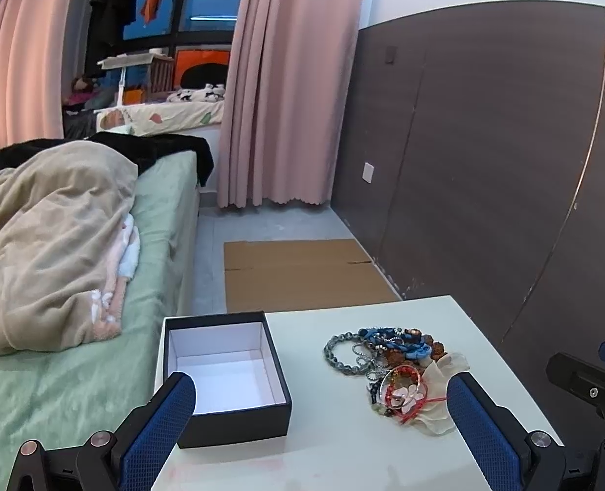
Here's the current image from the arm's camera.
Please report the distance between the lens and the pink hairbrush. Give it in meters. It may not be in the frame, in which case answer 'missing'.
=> missing
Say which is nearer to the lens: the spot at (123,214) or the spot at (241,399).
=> The spot at (241,399)
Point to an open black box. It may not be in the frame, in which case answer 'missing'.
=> (227,377)
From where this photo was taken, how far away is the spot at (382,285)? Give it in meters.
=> 1.238 m
